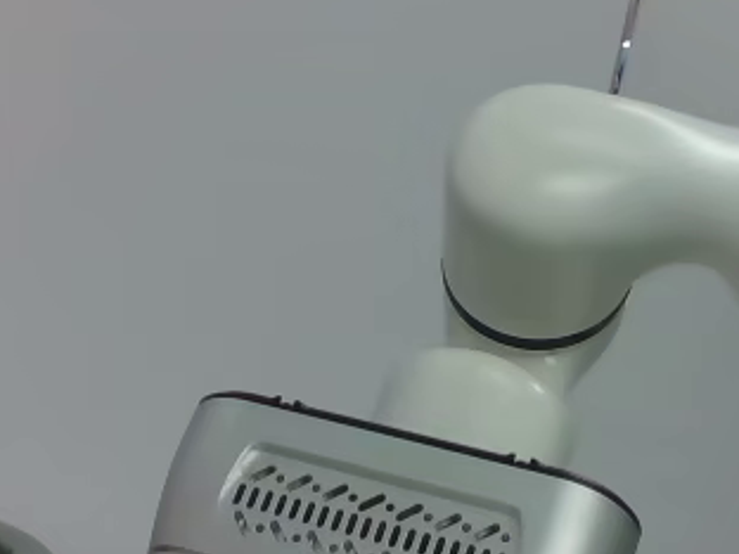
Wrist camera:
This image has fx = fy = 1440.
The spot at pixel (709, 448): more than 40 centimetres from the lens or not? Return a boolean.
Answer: True
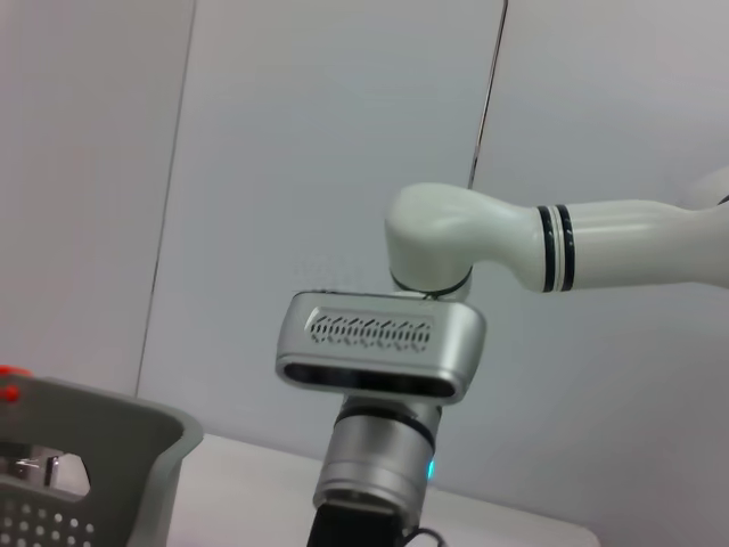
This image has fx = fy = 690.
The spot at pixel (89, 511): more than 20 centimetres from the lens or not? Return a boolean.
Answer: True
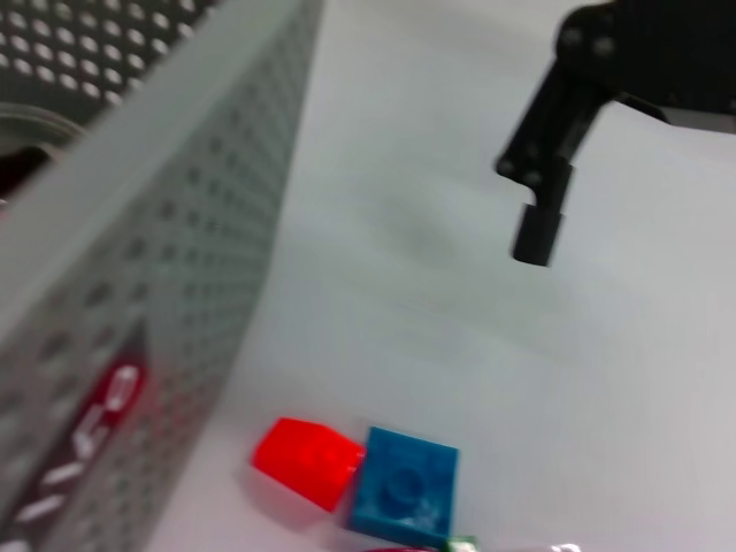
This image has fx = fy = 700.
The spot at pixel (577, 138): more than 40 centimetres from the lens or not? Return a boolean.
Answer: False
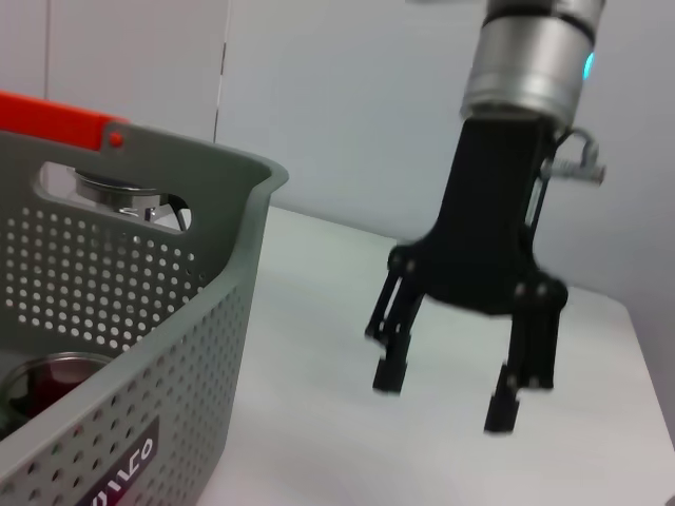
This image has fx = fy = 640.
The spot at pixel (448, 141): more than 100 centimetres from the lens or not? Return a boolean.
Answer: False
